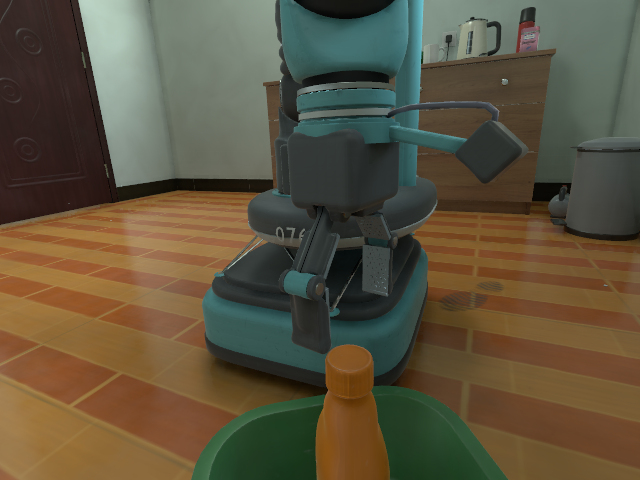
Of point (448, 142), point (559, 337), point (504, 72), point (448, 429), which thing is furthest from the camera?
point (504, 72)

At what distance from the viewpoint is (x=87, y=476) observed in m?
0.465

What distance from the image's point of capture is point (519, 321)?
803 millimetres

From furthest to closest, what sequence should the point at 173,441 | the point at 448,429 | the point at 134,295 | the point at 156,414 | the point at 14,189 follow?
1. the point at 14,189
2. the point at 134,295
3. the point at 156,414
4. the point at 173,441
5. the point at 448,429

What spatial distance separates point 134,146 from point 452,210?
100.10 inches

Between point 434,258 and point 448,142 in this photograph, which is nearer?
point 448,142

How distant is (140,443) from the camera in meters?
0.514

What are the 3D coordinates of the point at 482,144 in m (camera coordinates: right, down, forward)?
(0.081, -0.048, 0.172)

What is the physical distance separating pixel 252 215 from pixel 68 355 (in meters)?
0.533

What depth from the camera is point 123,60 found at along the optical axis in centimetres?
271.1

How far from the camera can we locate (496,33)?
5.983 ft

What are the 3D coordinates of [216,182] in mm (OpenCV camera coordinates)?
(-932, -518, 3094)

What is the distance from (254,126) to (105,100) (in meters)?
1.118

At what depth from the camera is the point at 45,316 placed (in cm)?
91.6

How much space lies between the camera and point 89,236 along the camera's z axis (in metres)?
1.723

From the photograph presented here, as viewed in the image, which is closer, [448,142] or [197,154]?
[448,142]

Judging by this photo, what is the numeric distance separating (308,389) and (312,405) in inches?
7.68

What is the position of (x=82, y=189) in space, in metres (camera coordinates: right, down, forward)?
(-1.709, -0.363, 2.471)

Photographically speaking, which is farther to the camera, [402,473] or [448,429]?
[402,473]

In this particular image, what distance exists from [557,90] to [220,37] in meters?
2.383

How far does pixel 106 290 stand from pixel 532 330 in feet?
3.859

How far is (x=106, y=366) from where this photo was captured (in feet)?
2.287

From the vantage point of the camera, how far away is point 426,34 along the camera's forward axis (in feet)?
7.045
